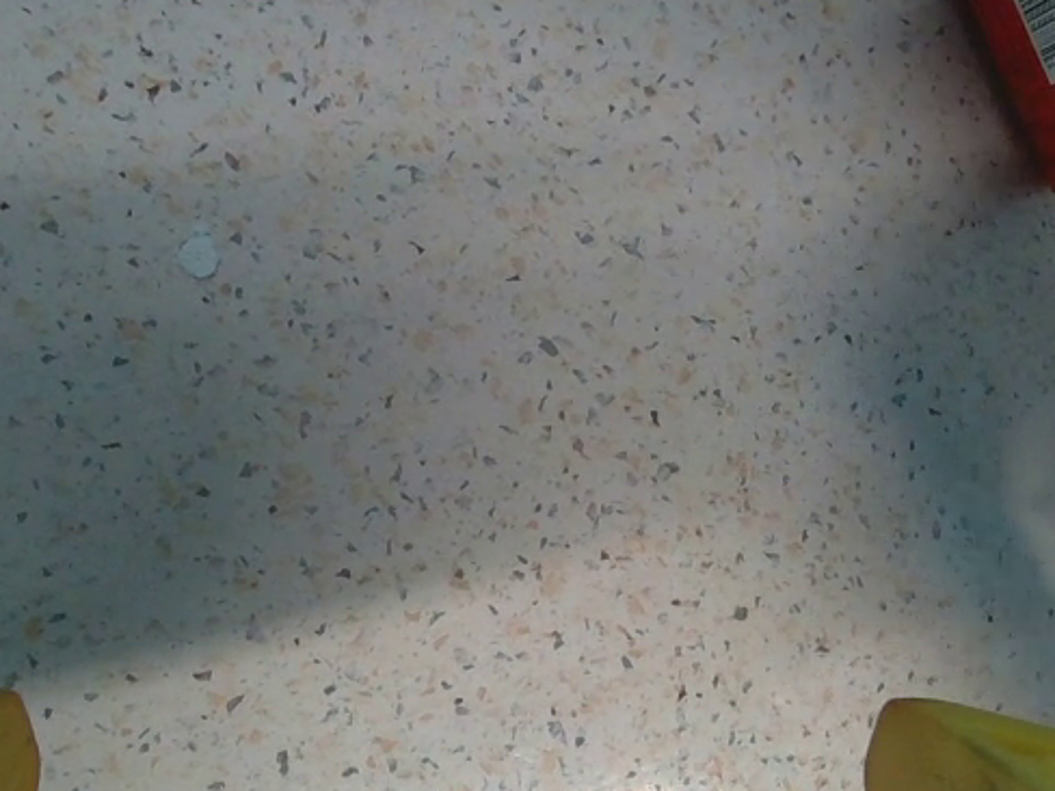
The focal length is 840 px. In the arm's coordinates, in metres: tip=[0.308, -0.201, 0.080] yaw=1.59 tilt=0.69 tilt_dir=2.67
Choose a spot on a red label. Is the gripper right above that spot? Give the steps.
Red label: at (1053, 27)
Going straight down, the gripper lands at: (319, 659)
Gap right in the picture ≈ 0.175 m
Gap up in the picture ≈ 0.148 m
Picture right, in the arm's axes = (cos(yaw), sin(yaw)) = (cos(1.59), sin(1.59)) = (-0.019, 1.000)
Picture up, in the arm's axes = (-sin(yaw), cos(yaw)) = (-1.000, -0.019)
Move = gap right × picture right + gap up × picture up = 0.175 × (-0.019, 1.000) + 0.148 × (-1.000, -0.019) = (-0.151, 0.172) m
Goal = tip + move = (0.308, -0.201) + (-0.151, 0.172) = (0.157, -0.029) m
Length of the move = √((-0.151)² + 0.172²) = 0.229 m
Lined up (within 0.02 m)? 0.229 ≥ 0.02, so no
